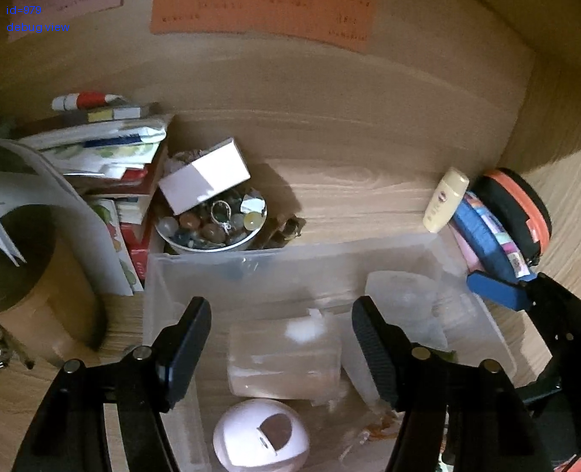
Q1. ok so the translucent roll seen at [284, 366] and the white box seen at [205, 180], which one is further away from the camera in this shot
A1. My answer is the white box.

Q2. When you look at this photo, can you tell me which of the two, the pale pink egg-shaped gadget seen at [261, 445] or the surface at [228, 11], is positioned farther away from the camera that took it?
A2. That's the surface at [228, 11].

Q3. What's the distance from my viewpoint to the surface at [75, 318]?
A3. The depth is 4.9 inches.

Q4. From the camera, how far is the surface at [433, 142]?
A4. Somewhere near 11.9 inches.

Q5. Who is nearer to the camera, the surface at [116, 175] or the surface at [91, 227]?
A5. The surface at [116, 175] is closer to the camera.

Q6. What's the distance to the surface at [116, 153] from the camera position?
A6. Looks like 5.3 inches.

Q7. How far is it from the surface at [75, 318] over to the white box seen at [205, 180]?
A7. About 5.7 inches apart.

